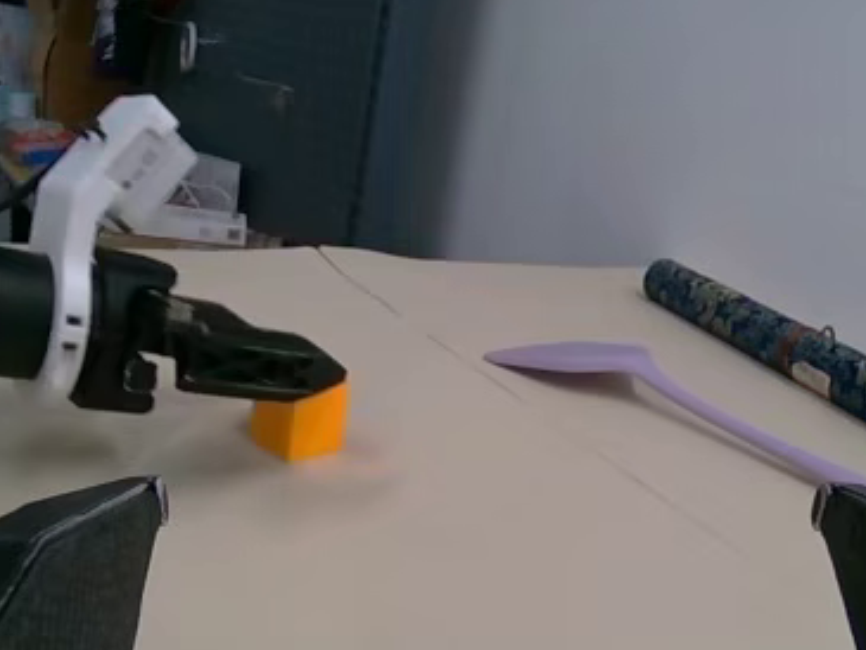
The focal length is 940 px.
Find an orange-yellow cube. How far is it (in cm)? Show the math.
Location: (307, 428)
Opposite edges: (253, 437), (346, 416)
Size in the image = √((346 - 253)² + (437 - 416)²) = 95 px
Physical size ≈ 4.3 cm
Depth = focal length · physical size / size in the image = 940 · 4.3 / 95 = 42.5 cm
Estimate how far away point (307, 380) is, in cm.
39.5
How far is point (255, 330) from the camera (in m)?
0.39
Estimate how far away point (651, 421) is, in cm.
55.4
